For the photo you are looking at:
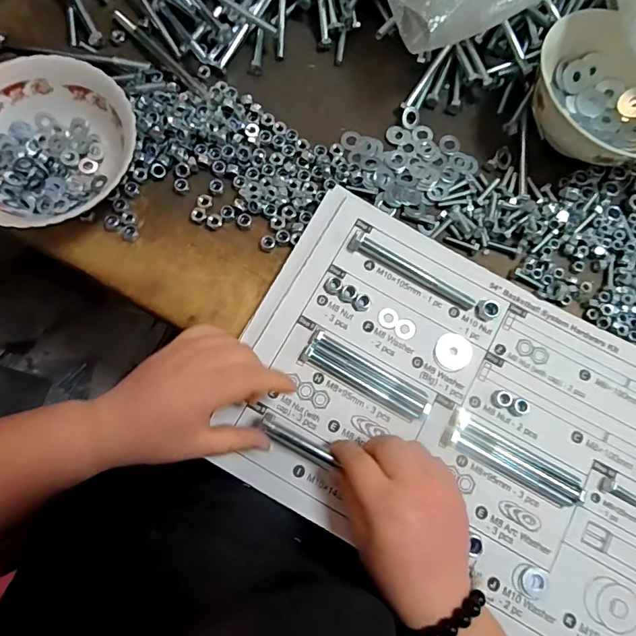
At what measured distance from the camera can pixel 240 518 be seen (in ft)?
1.103

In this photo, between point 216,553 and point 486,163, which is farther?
point 486,163

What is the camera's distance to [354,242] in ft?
1.247

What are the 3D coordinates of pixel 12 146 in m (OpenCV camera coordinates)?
(-0.261, -0.147, 0.389)

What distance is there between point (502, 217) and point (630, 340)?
14.7 centimetres

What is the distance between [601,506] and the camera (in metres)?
0.339

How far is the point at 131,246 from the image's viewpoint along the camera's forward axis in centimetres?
39.2

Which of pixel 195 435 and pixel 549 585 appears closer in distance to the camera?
pixel 195 435

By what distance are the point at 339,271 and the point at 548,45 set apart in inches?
9.82

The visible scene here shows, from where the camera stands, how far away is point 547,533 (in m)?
0.334

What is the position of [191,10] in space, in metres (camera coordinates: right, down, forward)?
(-0.118, -0.285, 0.422)

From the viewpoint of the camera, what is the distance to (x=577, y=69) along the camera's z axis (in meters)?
0.406

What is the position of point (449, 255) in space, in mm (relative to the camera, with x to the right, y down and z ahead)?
(112, -54, 389)

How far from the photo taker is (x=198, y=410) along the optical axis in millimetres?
274

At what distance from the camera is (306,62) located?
0.447m

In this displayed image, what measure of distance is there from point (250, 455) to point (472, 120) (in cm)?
35.9

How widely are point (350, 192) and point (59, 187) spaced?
24.5 centimetres

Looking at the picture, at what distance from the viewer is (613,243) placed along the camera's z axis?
1.302 ft

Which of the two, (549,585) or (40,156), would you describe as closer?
(549,585)

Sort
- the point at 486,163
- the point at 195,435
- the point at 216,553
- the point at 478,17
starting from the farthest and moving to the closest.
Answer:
1. the point at 486,163
2. the point at 478,17
3. the point at 195,435
4. the point at 216,553

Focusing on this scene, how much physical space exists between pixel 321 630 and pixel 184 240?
0.304 metres

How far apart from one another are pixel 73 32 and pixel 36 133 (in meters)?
0.117

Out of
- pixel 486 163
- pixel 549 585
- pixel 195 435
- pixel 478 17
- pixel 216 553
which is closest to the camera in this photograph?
pixel 216 553
